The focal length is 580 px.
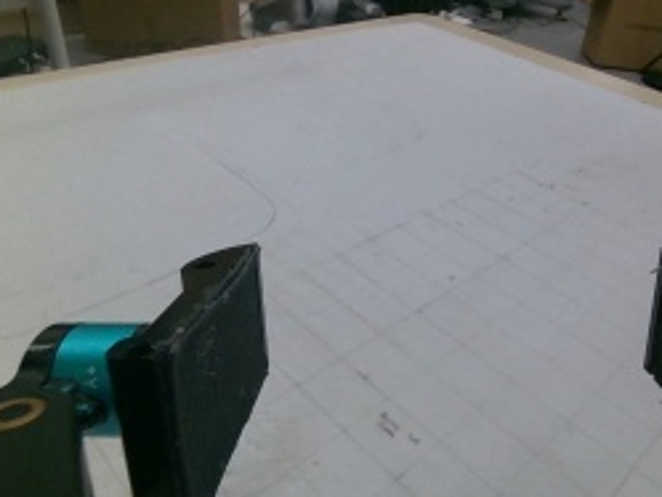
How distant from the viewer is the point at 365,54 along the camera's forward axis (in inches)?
19.39

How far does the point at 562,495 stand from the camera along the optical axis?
0.165 meters

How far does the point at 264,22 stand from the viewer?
2.497 m

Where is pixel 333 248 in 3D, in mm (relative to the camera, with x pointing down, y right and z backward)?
(0, 2, -264)

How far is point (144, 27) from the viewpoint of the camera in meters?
2.258

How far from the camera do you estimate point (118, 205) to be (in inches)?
11.26

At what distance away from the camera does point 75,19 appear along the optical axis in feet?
7.713

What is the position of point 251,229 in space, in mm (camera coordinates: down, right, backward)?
(-9, -36, -273)

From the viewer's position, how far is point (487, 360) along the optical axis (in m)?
0.210

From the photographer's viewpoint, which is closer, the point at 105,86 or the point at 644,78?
the point at 105,86

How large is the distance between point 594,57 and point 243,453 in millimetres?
2857

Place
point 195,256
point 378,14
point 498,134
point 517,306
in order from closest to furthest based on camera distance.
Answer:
point 517,306 → point 195,256 → point 498,134 → point 378,14

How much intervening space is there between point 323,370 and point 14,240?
150 millimetres

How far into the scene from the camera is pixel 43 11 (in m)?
1.772

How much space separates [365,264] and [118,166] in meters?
0.149

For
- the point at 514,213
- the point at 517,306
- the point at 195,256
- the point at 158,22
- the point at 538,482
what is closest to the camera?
the point at 538,482

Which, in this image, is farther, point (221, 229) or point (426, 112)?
point (426, 112)

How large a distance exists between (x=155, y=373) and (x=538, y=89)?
450mm

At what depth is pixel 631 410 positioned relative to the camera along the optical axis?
191 mm

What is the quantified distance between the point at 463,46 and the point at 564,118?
16.7cm

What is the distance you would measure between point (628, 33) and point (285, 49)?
8.250ft

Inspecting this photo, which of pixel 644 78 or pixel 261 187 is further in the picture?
pixel 644 78

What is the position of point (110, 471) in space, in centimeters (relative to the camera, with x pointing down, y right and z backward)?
(6.4, -6.2, -17.3)
